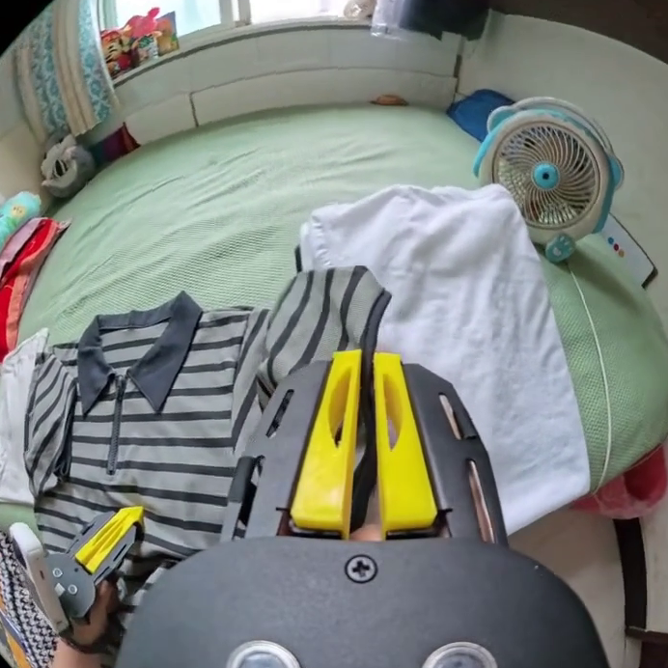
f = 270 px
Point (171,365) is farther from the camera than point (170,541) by 13.3 centimeters.
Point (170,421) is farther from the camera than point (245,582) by 31.6 centimeters.
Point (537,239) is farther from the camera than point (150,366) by 7.2 centimeters.
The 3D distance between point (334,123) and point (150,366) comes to 113.3 centimeters.
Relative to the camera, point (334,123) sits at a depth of 96.5 centimeters.
